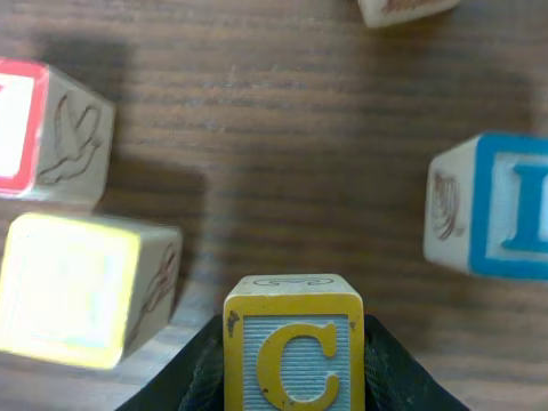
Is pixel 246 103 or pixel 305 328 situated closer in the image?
pixel 305 328

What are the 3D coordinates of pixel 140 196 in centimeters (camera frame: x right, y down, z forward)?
(-4.0, -0.3, 11.4)

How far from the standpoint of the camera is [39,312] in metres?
0.08

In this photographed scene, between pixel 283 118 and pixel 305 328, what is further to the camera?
pixel 283 118

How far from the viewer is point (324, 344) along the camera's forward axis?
77mm

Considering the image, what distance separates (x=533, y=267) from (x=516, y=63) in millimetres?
66

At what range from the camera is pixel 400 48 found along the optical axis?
0.11 metres

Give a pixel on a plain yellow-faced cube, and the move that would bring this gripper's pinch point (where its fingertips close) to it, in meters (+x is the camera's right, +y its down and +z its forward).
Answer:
(71,284), offset (-0.048, -0.016, -0.012)

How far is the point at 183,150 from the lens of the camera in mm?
113

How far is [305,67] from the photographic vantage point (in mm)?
111

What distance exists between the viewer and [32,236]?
0.08m

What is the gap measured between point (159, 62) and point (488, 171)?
0.317ft

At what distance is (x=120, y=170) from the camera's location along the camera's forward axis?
0.376 feet

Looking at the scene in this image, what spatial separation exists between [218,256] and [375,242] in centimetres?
4.6

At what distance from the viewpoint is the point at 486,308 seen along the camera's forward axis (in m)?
0.10

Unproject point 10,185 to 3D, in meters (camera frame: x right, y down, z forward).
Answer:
(-0.059, -0.004, 0.085)

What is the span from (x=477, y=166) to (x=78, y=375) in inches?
4.88
